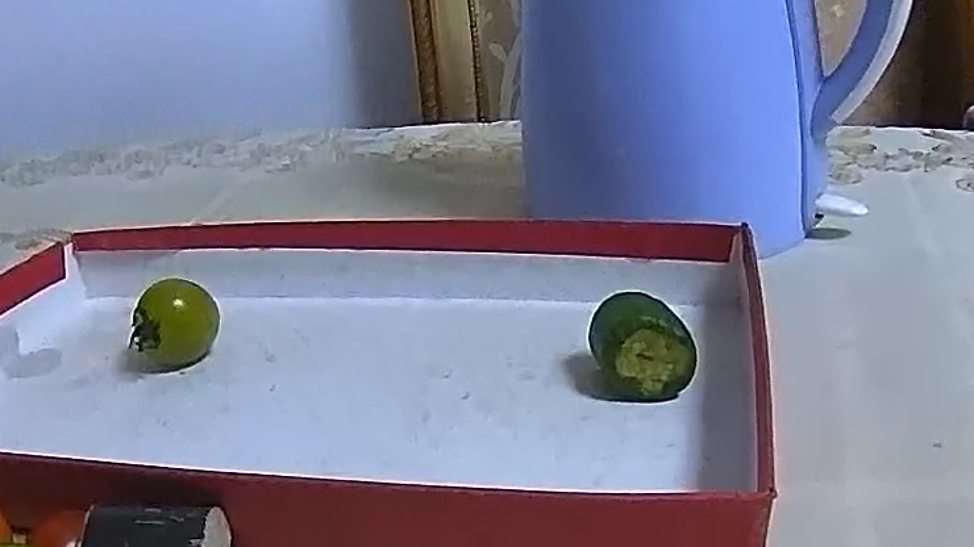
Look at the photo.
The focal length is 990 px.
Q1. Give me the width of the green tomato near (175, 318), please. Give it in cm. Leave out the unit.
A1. 3.4

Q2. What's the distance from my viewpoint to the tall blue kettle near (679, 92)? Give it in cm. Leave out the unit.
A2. 40.7

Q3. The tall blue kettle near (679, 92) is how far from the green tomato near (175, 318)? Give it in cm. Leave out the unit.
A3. 23.8

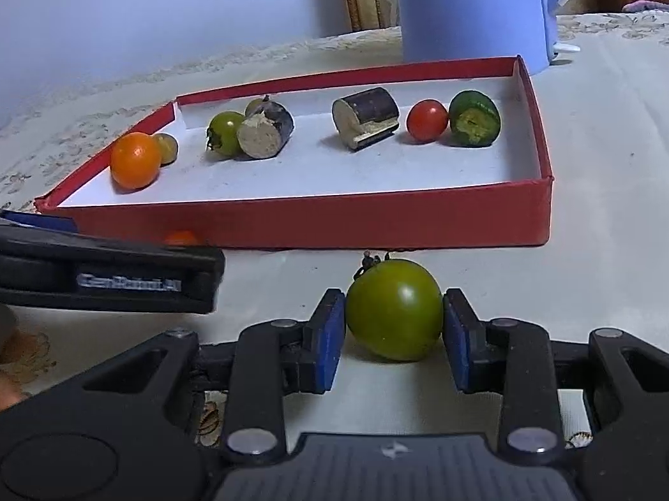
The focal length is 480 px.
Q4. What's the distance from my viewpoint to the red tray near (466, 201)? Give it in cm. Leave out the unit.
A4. 19.9

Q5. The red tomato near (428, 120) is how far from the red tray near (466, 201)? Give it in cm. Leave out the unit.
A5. 11.7

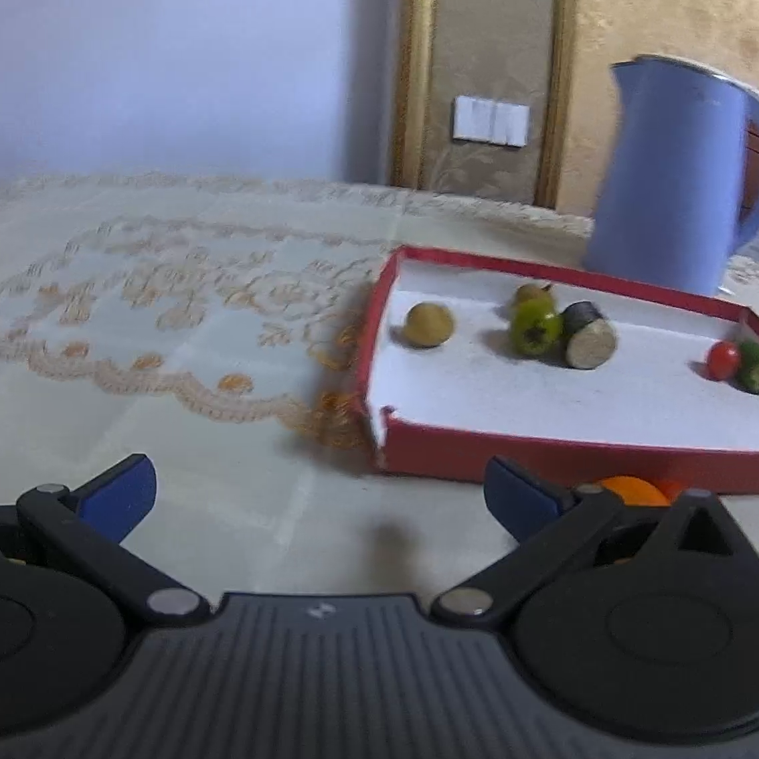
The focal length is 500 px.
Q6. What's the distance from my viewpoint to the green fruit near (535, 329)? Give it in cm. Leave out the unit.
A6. 27.1

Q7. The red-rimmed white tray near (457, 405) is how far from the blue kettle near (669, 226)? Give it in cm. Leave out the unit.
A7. 29.6

